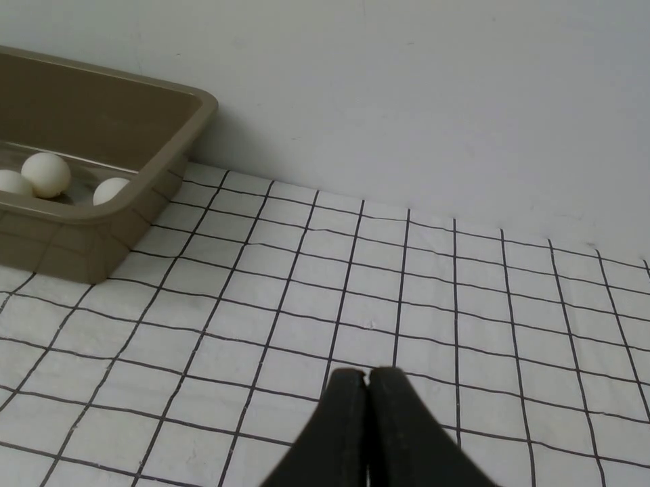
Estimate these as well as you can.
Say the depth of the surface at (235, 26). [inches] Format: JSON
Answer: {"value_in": 22.2}
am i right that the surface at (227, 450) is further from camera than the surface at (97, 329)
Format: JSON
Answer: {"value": false}
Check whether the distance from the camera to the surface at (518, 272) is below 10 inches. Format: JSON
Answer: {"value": false}
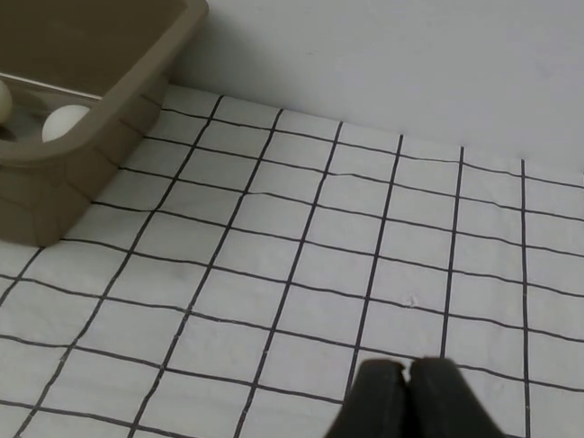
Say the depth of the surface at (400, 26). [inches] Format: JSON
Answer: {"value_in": 22.8}
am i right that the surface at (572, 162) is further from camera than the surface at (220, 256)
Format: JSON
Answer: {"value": true}
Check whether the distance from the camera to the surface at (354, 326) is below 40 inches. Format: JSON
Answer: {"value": true}
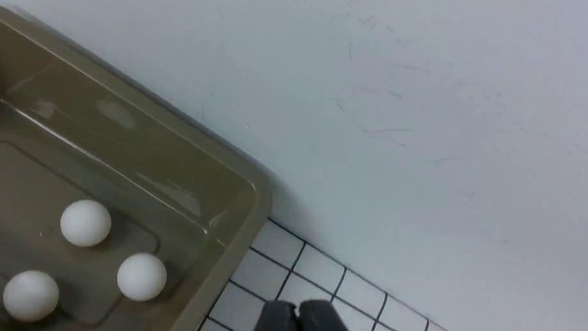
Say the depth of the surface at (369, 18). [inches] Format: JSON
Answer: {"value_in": 12.9}
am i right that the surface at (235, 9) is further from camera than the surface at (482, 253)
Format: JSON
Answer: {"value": false}
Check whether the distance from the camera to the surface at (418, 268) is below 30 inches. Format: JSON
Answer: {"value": true}
